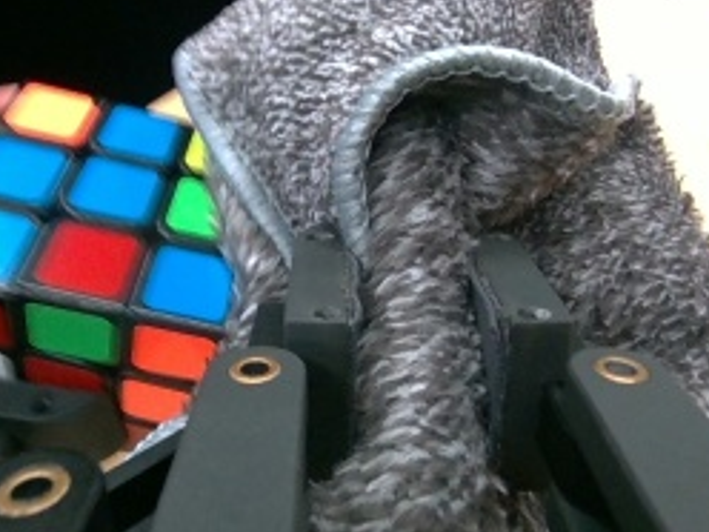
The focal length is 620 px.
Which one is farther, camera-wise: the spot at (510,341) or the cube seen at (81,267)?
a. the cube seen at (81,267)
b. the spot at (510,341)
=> a
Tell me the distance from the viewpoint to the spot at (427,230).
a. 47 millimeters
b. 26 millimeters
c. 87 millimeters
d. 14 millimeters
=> c
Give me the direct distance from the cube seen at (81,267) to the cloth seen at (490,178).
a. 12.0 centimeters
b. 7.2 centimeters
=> b
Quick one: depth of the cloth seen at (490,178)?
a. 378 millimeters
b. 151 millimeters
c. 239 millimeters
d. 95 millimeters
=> d
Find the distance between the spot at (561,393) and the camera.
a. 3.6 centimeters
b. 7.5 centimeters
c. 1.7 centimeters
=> b
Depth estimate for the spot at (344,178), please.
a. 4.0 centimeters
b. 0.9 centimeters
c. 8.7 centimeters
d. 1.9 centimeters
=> c
